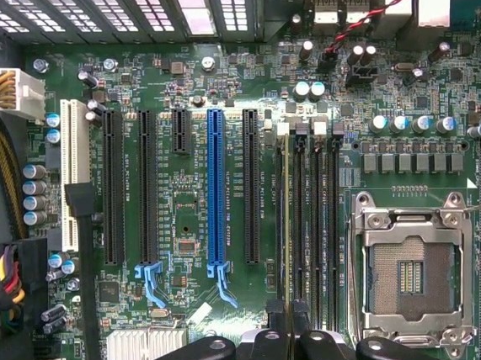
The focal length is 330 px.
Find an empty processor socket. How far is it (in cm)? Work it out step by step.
Position in the image: (408, 272)
Edge pixels: (353, 275), (472, 275)
Apparent span = 472 − 353 = 119 px
Real span ≈ 7.3 cm
Distance from the camera = focal length × real span / apparent span = 330 × 7.3 / 119 = 20.2 cm
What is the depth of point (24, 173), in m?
0.19
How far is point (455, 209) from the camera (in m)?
0.20
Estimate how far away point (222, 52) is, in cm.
19.9
